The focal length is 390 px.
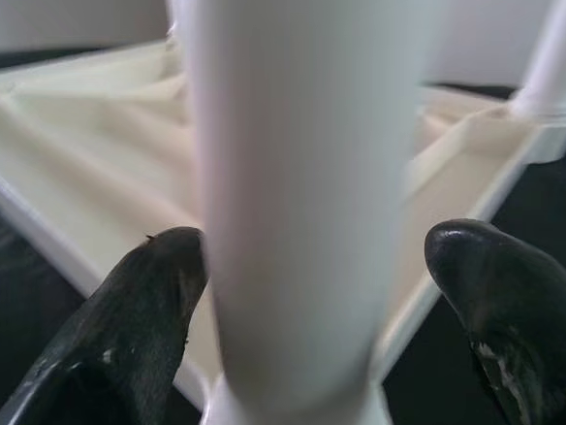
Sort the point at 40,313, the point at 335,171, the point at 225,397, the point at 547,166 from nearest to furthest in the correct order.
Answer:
the point at 335,171, the point at 225,397, the point at 40,313, the point at 547,166

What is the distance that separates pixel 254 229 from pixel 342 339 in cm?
2.7

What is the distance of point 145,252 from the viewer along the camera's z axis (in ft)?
0.237

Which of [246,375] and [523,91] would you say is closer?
[246,375]

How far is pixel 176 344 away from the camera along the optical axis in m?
0.073

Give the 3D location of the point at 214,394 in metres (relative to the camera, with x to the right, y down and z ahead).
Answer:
(-0.015, 0.041, 0.089)

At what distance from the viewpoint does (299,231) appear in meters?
0.060

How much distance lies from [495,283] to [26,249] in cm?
24.2

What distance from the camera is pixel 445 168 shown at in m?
0.273

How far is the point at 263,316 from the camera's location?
6.9cm

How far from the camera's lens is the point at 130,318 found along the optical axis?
0.062 m

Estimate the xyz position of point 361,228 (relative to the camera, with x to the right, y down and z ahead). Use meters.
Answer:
(0.013, 0.003, 0.067)

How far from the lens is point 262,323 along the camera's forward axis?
7.0cm

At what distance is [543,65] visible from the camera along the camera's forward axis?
27.3 cm

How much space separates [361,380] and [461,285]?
0.093 feet

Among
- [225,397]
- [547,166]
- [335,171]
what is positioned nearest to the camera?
[335,171]

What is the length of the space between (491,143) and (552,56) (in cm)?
7.0

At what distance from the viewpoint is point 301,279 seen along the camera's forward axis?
64 mm

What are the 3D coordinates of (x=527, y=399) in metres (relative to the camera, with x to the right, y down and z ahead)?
(0.039, 0.030, 0.062)

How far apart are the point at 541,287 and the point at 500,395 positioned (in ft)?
0.068

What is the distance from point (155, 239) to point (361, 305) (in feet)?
0.136

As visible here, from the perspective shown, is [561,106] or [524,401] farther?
[561,106]
